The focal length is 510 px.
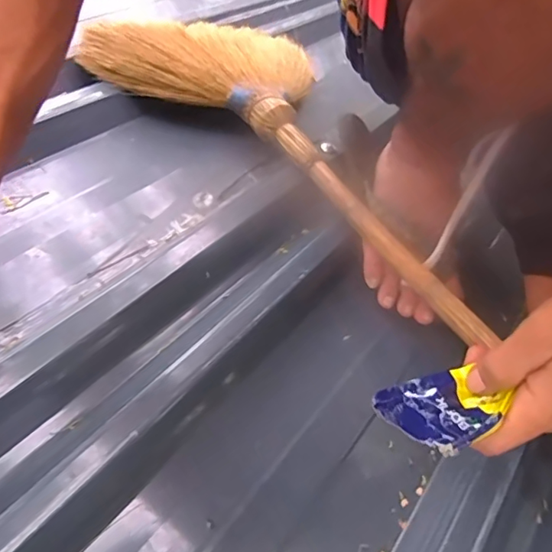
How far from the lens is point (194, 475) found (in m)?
0.367

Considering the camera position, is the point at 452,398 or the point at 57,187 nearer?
the point at 452,398

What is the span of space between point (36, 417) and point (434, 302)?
317 mm

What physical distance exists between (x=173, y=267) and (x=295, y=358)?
131 millimetres

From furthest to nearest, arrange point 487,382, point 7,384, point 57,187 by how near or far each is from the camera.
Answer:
point 57,187
point 7,384
point 487,382

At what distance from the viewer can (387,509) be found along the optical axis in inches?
15.01

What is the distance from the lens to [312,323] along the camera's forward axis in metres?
0.467

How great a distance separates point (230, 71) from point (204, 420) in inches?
15.97

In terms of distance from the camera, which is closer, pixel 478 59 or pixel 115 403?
pixel 478 59

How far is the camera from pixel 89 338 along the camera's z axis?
37.6 centimetres

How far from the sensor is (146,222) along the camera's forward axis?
49.7 centimetres

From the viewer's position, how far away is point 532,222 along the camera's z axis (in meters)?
0.447

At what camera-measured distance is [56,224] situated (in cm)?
47.0

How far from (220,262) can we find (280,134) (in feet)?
0.578

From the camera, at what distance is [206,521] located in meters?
0.350

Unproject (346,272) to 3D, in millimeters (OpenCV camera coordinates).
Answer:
(70, -3, 502)

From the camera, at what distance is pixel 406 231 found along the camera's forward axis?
514 millimetres

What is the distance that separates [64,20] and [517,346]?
317 mm

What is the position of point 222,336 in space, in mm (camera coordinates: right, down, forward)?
(-43, 47, 403)

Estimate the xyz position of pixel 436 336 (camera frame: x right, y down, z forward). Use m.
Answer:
(0.157, 0.059, 0.500)

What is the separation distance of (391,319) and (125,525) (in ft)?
0.959

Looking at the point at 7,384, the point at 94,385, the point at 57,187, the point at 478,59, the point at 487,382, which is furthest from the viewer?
the point at 57,187
